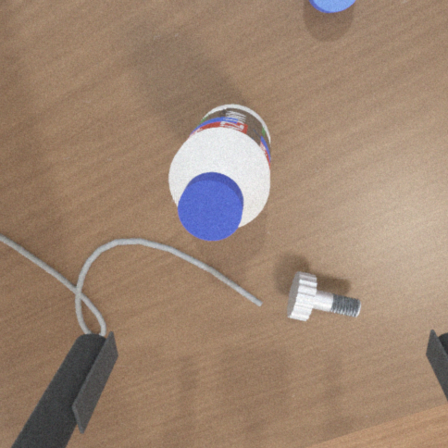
Is the bottle @ 222,172 located on the left relative to the gripper in this image? (yes/no)
Answer:
yes
how far ahead along the gripper direction is the bolt @ 317,299
Answer:
19 cm
remaining end effector advance to the bottle @ 222,172?
Answer:
10 cm
How far is the spot at 164,224 from my fingertips?
Answer:
23 cm
How far forward until the jaws are level with the spot at 238,61?
Answer:
21 cm
Horizontally speaking, is the bolt @ 317,299 right of the tool tip? (yes/no)
Answer:
yes
Can you confirm the jaws are lined up with the spot at 238,61 to within 3 cm? (yes/no)
Answer:
no
